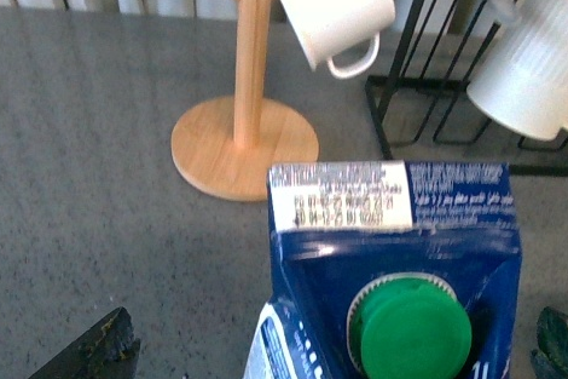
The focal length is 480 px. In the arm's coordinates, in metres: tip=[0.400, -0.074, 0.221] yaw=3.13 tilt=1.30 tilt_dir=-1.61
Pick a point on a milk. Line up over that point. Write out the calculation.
Milk: pixel (392, 315)
Where the gripper would land: (309, 363)
Gap right in the image ≈ 0.020 m
Gap up in the image ≈ 0.009 m
Image right, in the arm's axes = (cos(yaw), sin(yaw)) = (cos(3.13), sin(3.13)) = (-1.000, 0.012)
Image up, in the arm's axes = (-sin(yaw), cos(yaw)) = (-0.012, -1.000)
Move = gap right × image right + gap up × image up = 0.020 × (-1.000, 0.012) + 0.009 × (-0.012, -1.000) = (-0.020, -0.009) m
Target = tip + move = (0.400, -0.074) + (-0.020, -0.009) = (0.380, -0.083) m
Length of the move = √((-0.020)² + (-0.009)²) = 0.022 m
Lined up before moving (within 0.02 m)? 0.022 ≥ 0.02, so no
